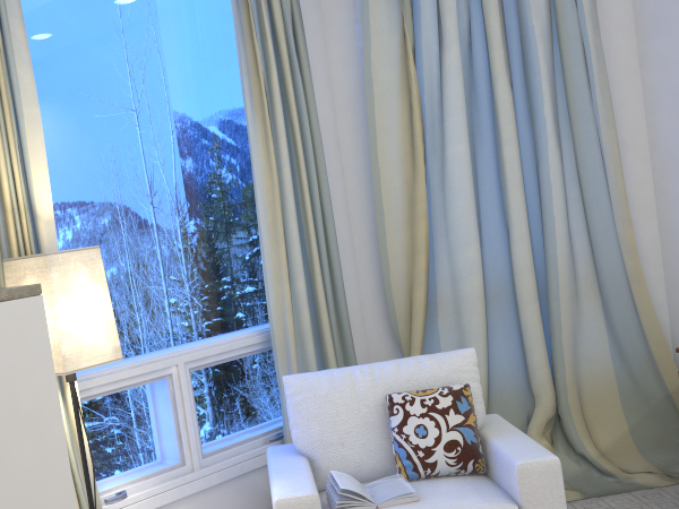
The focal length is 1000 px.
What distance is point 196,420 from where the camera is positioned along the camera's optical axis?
132 inches

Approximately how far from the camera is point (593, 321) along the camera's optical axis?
4.08 m

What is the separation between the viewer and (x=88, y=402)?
304cm

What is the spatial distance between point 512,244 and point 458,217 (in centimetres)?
23

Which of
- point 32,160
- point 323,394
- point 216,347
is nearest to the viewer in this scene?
point 32,160

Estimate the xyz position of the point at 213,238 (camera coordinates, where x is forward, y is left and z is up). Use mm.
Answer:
(3590, 454, 59)

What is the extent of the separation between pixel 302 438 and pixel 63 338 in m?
0.94

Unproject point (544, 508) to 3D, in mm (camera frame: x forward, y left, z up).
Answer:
(2780, -560, -696)

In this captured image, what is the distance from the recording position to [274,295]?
3610mm

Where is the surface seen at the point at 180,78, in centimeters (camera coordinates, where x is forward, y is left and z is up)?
(353, 56, 62)

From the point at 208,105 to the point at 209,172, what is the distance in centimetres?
24

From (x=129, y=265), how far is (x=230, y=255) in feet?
1.55

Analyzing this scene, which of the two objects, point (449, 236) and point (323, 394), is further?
point (449, 236)

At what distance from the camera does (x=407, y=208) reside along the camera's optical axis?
4.01 metres

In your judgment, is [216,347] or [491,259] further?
[491,259]

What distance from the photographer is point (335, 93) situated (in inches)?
160

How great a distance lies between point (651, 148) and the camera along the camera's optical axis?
4.15m

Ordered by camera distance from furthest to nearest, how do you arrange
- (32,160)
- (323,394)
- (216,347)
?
1. (216,347)
2. (323,394)
3. (32,160)

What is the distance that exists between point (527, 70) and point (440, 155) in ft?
1.51

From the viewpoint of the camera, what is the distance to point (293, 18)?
3811 mm

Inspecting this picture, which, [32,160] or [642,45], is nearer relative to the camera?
[32,160]

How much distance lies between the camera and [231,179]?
145 inches

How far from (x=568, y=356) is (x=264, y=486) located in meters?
1.32
